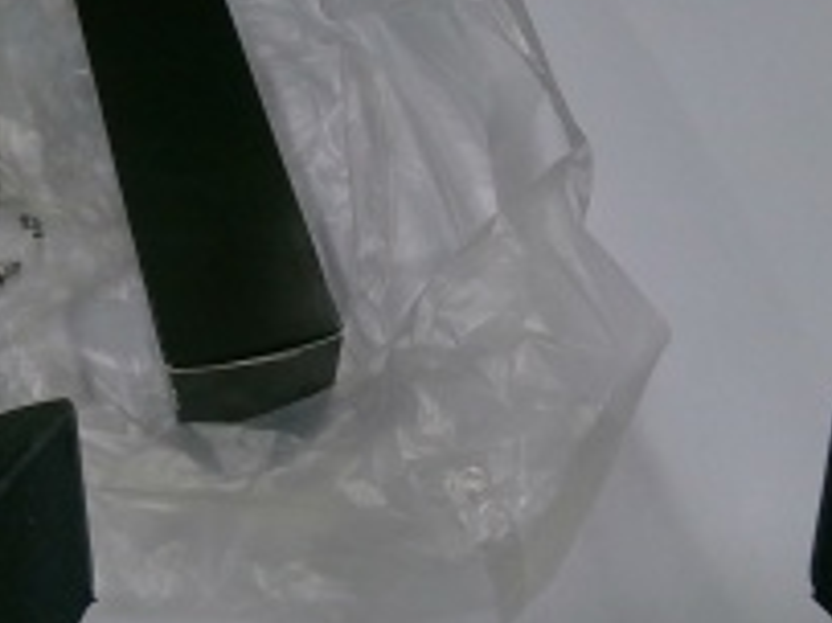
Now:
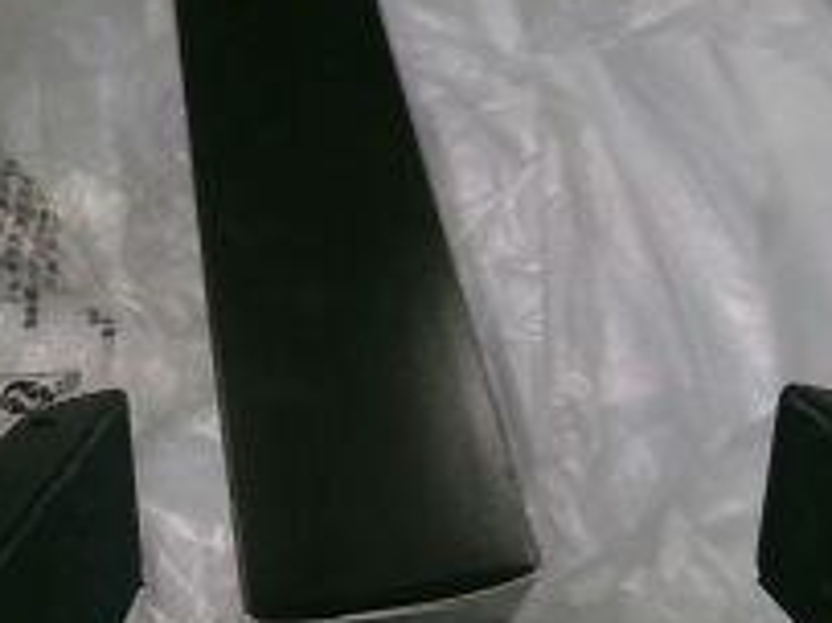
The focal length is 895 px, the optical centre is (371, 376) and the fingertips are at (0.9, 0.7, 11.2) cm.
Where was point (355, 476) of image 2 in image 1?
[227, 285]
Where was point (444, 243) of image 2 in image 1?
[280, 161]
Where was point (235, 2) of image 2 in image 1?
out of view
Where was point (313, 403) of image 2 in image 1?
[198, 245]
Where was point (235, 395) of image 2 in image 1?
[145, 250]
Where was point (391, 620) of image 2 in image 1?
[257, 366]
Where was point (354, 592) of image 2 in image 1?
[232, 349]
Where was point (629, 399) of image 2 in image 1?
[413, 258]
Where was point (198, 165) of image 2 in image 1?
[106, 109]
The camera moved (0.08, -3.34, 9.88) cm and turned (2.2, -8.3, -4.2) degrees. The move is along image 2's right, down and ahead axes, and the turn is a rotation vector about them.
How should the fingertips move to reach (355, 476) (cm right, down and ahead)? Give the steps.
In image 1: (227, 285)
Lens distortion: small
Without the rotation = (227, 285) rotated by (-2.2, 8.3, 4.2) degrees = (364, 315)
Shift in y = 315 − 476 = -161 px
Pixels from centre = 315 − 376 = -61 px
Depth = (focal length × move down − pixels from centre × move ahead) / shift = (895 × (-3.34) − (-61) × 9.88) / (-161) = (-2989.3 − (-602.68)) / (-161) = -2386.62 / (-161) = 14.8 cm
Right of the camera = (x − centre x) × depth / focal length = (355 − 371) × 14.8 / 895 = -0.3 cm
Down from the camera = (y − centre y) × depth / focal length = (476 − 376) × 14.8 / 895 = 1.7 cm
Offset = (right, down, depth) − fingertips = (-0.3, 1.7, 14.8) − (0.9, 0.7, 11.2) = (-1.2, 1.0, 3.6) cm
Is that point where the fingertips would close? no
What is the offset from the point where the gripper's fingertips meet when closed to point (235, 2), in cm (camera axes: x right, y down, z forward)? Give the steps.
In image 1: out of view, so can't triangulate
Depth by eye ≈ 20.9 cm
Right of the camera = (x − centre x) × depth / focal length = (235 − 371) × 20.9 / 895 = -3.2 cm
Down from the camera = (y − centre y) × depth / focal length = (2 − 376) × 20.9 / 895 = -8.7 cm
Offset = (right, down, depth) − fingertips = (-3.2, -8.7, 20.9) − (0.9, 0.7, 11.2) = (-4.1, -9.4, 9.7) cm
Is that point where the fingertips would close? no
